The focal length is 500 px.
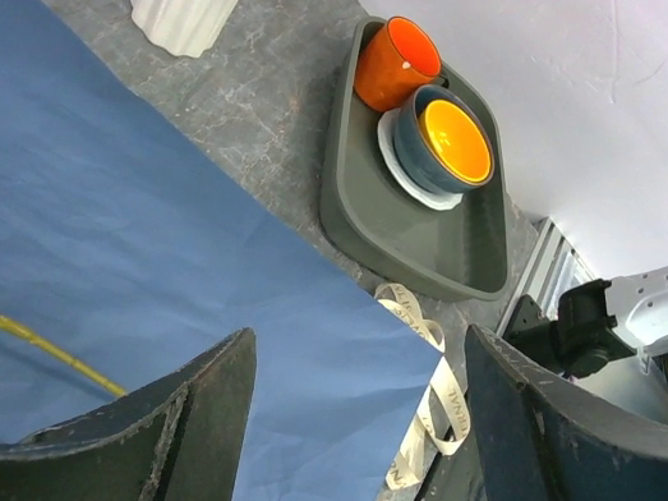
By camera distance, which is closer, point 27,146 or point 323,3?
point 27,146

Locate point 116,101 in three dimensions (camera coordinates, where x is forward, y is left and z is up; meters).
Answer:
(0.443, 0.185, 0.127)

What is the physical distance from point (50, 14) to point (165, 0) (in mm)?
94

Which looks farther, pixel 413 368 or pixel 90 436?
pixel 413 368

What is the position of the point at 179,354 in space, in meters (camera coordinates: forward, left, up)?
(0.382, 0.116, -0.079)

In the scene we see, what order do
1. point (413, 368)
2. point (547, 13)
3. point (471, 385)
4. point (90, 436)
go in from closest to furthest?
point (90, 436) → point (471, 385) → point (413, 368) → point (547, 13)

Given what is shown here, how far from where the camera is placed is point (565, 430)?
0.235 ft

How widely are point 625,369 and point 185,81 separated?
2.459 ft

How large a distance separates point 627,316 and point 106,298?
473 mm

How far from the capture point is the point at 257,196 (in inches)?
19.36

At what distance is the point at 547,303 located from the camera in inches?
28.26

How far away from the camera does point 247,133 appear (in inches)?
20.38

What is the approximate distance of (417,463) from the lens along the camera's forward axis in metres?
0.459

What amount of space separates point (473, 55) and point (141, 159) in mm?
538

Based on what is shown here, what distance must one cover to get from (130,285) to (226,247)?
89 mm

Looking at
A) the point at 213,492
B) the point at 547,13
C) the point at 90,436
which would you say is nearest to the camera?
the point at 90,436

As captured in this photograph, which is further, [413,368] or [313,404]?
[413,368]

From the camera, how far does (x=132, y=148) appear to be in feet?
1.417

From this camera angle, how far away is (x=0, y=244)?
346 millimetres

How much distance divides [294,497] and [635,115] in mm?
670

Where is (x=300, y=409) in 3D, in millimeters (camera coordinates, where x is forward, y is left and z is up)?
(420, 28, -135)

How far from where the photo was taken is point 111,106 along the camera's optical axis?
438mm

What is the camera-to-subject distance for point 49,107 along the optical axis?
406 millimetres
